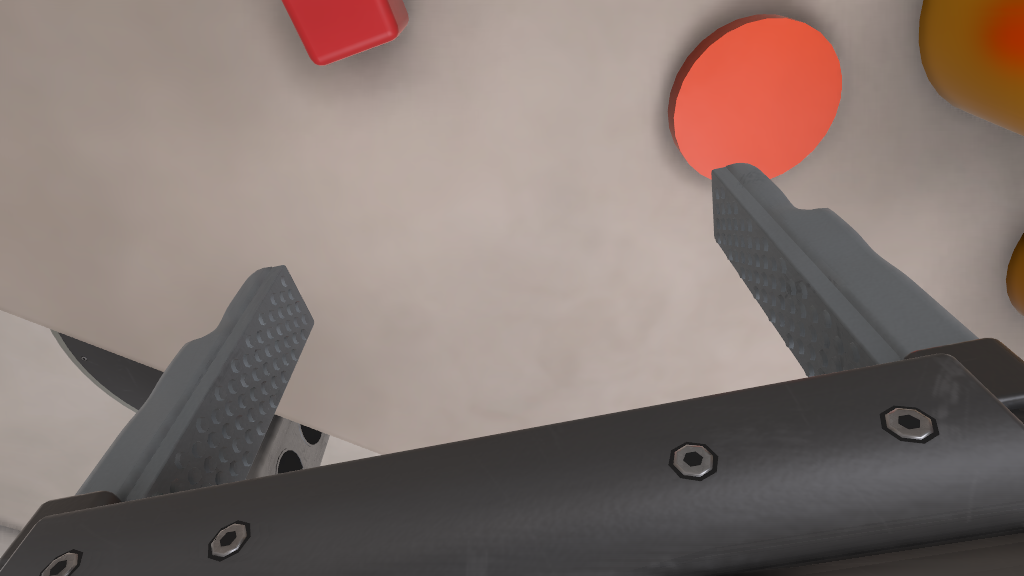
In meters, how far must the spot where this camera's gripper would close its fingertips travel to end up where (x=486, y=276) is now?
0.072

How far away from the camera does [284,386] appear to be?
14.0 cm

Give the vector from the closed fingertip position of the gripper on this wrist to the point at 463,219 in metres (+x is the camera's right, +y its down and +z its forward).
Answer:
(-0.014, -0.015, 0.058)

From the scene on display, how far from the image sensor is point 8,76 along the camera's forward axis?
18.0cm

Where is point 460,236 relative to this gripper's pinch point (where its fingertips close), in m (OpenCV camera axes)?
(-0.016, -0.009, 0.062)

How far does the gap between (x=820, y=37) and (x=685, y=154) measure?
1.95 inches

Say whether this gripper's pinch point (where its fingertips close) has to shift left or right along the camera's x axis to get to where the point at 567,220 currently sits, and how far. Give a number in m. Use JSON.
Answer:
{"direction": "right", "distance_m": 0.024}

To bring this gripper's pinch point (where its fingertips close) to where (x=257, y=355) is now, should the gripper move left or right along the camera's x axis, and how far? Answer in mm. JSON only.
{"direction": "left", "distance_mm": 54}

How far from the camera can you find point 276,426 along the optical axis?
706 millimetres

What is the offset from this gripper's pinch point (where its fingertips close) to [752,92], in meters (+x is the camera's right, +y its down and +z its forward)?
(0.078, -0.051, 0.027)

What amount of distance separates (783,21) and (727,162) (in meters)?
0.044

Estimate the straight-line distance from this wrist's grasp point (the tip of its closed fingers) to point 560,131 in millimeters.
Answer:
62

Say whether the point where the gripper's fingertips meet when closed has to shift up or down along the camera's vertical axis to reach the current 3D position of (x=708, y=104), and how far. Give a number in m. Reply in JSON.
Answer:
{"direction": "up", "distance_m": 0.048}

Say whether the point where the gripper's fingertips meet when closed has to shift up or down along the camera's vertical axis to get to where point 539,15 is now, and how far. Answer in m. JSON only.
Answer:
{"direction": "up", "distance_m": 0.072}

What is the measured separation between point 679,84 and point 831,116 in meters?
0.051

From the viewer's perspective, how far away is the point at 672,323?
0.238 metres

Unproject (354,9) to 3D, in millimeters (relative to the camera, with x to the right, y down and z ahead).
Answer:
(-40, -72, 149)

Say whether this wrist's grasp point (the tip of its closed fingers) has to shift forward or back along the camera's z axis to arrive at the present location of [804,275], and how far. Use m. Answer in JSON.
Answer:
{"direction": "back", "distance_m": 0.053}

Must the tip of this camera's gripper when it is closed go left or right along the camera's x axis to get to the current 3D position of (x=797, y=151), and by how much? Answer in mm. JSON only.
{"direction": "right", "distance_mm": 98}

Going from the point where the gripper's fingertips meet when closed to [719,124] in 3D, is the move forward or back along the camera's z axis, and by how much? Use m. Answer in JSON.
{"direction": "forward", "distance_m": 0.033}
